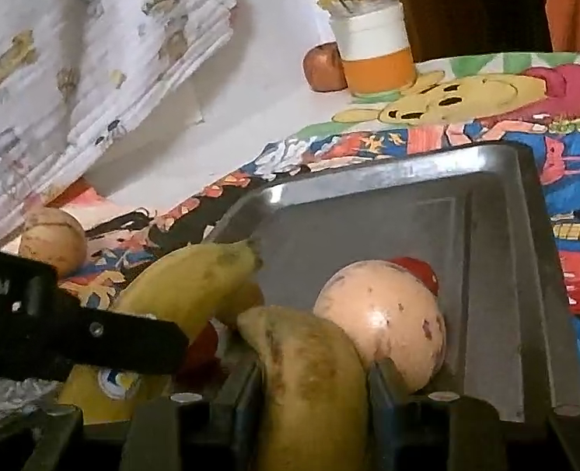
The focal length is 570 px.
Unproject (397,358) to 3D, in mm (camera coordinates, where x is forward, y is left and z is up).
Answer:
(185, -35, -40)

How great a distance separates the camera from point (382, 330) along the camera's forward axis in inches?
7.33

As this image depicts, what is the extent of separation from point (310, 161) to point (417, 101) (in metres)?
0.155

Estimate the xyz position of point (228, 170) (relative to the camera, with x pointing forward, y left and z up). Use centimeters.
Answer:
(52.3, 5.5, 5.8)

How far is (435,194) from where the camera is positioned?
1.139 ft

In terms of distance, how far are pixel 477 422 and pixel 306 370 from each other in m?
0.046

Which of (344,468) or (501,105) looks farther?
(501,105)

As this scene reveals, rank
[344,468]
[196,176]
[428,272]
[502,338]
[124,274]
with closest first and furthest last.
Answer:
[344,468] → [502,338] → [428,272] → [124,274] → [196,176]

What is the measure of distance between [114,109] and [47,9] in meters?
0.117

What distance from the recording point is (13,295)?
0.428ft

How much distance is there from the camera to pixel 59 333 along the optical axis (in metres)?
0.146

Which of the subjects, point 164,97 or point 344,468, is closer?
point 344,468

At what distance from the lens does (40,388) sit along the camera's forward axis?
274 millimetres

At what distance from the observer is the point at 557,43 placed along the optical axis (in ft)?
2.432

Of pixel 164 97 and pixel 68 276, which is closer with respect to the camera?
pixel 68 276

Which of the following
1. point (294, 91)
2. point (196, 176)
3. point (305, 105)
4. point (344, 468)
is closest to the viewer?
point (344, 468)

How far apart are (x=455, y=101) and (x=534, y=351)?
0.381m

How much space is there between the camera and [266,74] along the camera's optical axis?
0.687m

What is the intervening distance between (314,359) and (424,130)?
333 millimetres

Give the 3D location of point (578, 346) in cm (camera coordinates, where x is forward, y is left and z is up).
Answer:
(17.7, -9.7, -3.8)

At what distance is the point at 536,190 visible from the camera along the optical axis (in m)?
0.281

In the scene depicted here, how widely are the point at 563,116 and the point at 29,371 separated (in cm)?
34.5

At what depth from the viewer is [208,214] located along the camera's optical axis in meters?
0.432
